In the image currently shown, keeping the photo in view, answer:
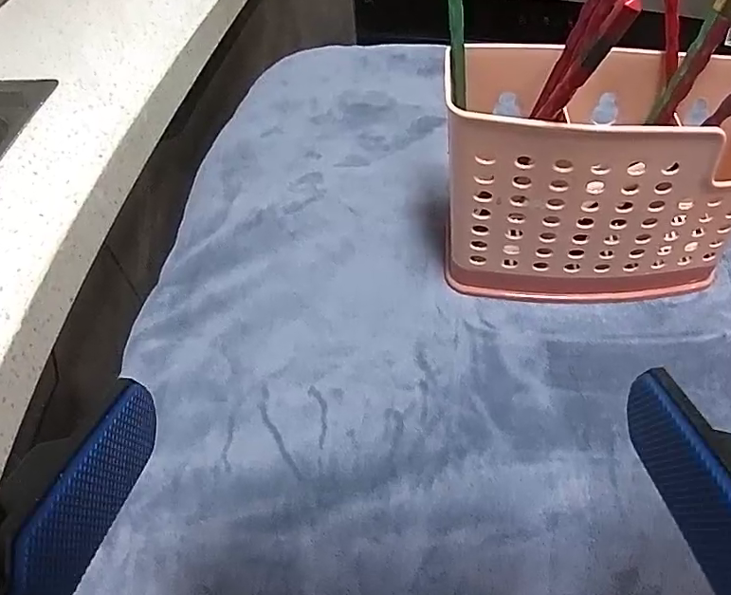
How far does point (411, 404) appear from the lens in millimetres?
324

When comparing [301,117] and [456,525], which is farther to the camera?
[301,117]

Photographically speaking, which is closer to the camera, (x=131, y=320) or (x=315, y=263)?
(x=315, y=263)

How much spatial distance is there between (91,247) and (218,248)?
0.305 feet

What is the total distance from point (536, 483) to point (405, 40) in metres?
0.704

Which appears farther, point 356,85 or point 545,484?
point 356,85

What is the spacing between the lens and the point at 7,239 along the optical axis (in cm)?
35.0

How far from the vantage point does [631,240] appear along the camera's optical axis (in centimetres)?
30.5

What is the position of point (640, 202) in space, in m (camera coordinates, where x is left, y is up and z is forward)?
(-0.143, 0.046, 0.277)

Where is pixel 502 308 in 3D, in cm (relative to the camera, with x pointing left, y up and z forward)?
(-8.5, -0.8, 35.7)

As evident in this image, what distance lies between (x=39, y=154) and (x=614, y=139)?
0.403m

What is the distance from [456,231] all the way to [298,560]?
0.659 feet

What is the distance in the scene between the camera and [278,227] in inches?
15.94

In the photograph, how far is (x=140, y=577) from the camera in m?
0.274

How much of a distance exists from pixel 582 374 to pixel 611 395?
22mm

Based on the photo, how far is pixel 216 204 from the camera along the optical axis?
0.434m

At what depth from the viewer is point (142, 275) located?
48.7 centimetres

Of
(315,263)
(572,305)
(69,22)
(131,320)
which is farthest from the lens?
(69,22)

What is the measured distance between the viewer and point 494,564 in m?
0.270

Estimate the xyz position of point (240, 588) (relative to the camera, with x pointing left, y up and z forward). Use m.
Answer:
(0.064, -0.151, 0.269)

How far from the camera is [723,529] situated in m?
0.068

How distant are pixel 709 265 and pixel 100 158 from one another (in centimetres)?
42.9

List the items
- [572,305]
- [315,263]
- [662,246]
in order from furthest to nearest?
[315,263], [572,305], [662,246]
